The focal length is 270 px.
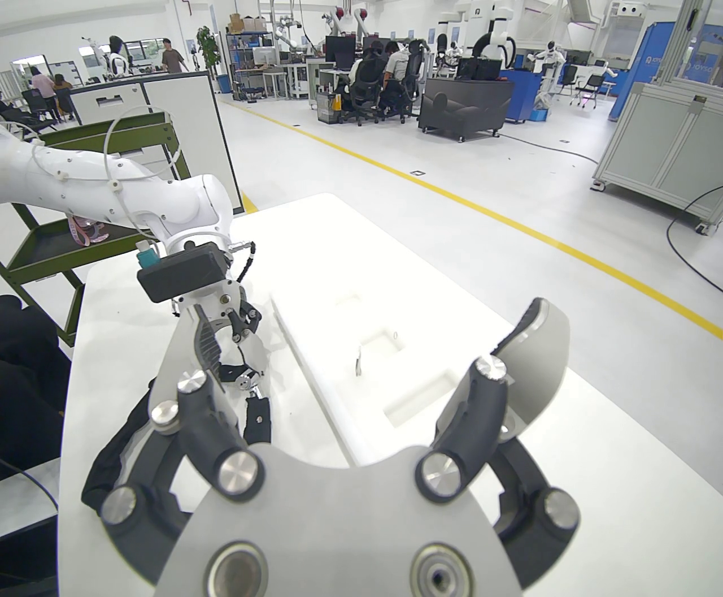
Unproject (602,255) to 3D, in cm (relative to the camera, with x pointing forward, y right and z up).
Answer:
(160.8, 156.8, 22.0)

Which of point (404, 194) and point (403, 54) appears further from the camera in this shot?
point (403, 54)

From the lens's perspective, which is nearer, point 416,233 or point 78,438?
point 78,438

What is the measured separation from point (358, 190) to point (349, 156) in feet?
2.66

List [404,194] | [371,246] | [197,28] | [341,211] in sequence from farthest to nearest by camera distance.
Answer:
[197,28], [404,194], [341,211], [371,246]

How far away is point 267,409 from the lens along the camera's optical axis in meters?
0.32

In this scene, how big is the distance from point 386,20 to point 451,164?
4.56 m

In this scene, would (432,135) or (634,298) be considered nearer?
(634,298)

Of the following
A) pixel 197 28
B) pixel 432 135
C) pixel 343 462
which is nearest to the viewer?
pixel 343 462

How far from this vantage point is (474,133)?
354.6 cm

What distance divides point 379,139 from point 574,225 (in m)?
2.32

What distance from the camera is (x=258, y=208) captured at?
1974 millimetres

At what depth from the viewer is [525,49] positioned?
4584mm

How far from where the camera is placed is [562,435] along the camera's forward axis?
29.4 cm

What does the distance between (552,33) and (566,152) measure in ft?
11.82

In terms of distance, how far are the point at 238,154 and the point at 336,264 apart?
115.36 inches

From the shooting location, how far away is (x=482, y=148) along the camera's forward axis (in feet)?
10.11

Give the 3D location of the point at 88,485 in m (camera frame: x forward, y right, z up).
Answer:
(0.255, -0.270, -0.199)

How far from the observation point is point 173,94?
1.26m

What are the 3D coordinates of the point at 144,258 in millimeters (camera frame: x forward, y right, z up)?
(229, -179, 28)

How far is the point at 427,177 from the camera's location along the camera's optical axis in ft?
7.91

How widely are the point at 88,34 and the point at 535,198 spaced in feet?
23.94

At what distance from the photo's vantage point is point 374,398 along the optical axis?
0.30m
